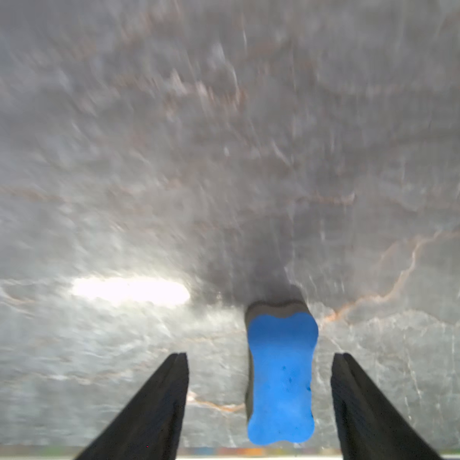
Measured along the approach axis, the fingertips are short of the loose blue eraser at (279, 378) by 2.6 centimeters.
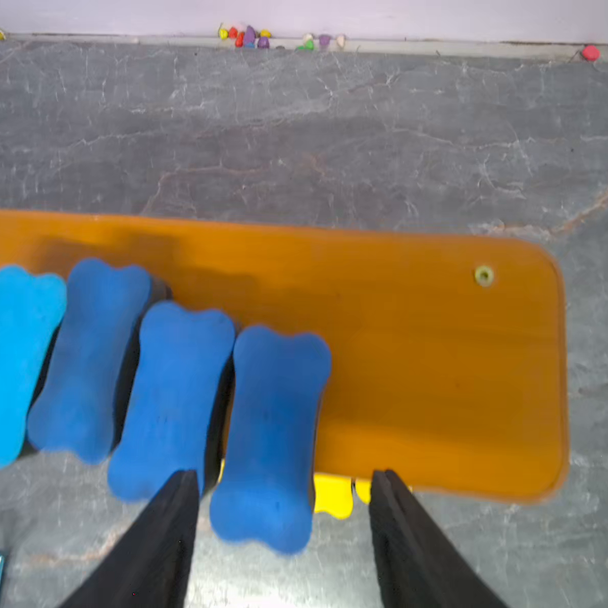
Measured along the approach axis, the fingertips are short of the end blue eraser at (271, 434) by 2.6 centimeters.
